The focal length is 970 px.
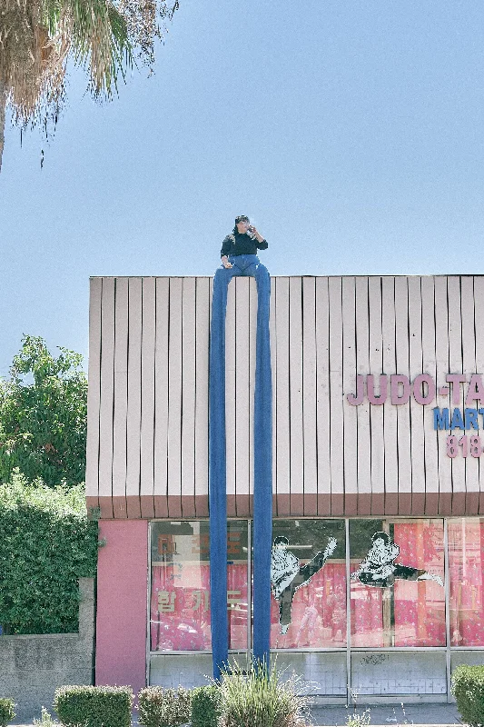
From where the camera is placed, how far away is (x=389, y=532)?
15.5 metres

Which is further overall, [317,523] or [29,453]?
[29,453]

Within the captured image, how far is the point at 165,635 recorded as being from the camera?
15062 mm

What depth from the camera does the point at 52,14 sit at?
13461mm

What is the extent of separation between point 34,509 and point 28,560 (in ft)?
2.55

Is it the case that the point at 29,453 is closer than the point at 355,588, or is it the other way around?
the point at 355,588

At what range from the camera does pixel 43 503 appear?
50.0 feet

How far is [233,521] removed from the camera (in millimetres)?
15305

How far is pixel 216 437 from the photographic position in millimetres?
14836

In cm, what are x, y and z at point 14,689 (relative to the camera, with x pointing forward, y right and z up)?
(1454, -342, -489)

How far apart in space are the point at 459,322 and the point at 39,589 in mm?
7817

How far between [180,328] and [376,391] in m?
3.26

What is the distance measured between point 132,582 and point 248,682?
379cm

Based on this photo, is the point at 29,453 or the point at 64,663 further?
the point at 29,453

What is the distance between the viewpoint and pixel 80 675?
14.6 m

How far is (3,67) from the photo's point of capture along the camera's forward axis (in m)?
13.2

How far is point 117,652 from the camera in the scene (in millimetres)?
14805

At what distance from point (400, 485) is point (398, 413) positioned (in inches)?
43.9

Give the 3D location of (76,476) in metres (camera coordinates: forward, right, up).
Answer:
(25.92, -4.43, -3.03)

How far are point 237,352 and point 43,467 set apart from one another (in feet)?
39.4

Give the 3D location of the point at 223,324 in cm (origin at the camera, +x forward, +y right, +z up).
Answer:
(1525, -29, 61)
